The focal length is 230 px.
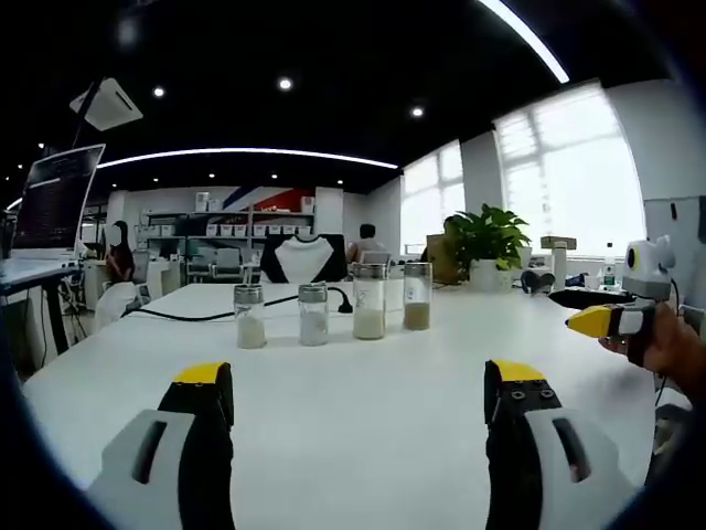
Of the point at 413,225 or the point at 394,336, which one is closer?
the point at 394,336

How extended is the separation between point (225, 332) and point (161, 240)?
5251 mm

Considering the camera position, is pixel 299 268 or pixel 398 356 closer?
pixel 398 356

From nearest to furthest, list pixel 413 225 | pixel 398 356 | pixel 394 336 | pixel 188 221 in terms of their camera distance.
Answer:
pixel 398 356, pixel 394 336, pixel 188 221, pixel 413 225

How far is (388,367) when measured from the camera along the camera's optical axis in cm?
26.3

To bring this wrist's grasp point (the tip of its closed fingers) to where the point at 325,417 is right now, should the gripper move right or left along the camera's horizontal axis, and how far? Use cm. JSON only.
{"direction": "left", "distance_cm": 2.6}

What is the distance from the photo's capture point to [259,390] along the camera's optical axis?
7.52 inches

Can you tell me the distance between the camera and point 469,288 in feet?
3.027

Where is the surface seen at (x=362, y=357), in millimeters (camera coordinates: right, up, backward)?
(3, -124, -293)

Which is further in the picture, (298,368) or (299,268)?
(299,268)

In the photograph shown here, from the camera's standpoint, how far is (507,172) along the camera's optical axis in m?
2.164

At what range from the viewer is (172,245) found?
3.728 m

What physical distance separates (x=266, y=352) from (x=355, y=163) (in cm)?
497.8

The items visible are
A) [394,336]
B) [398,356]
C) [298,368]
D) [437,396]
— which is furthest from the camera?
[394,336]

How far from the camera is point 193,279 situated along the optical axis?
10.980 ft

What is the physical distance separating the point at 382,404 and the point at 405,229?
4.280m

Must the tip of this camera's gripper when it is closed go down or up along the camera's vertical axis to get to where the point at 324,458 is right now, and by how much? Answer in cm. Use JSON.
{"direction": "down", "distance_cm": 7.9}

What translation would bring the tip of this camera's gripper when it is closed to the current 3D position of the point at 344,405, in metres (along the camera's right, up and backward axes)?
(-0.011, -0.077, -0.057)

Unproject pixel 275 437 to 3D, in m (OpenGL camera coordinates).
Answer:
(-0.063, -0.128, -0.128)

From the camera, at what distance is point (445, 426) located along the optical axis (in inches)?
5.65

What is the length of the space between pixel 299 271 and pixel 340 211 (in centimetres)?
435.5

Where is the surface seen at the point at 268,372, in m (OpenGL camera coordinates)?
(-0.105, -0.124, -0.231)

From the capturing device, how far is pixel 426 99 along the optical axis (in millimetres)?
2436

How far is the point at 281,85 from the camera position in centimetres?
172.6

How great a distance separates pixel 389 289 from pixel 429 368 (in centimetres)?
65.8

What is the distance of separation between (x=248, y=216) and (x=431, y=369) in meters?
4.994

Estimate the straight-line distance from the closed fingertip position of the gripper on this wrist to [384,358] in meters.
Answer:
0.184
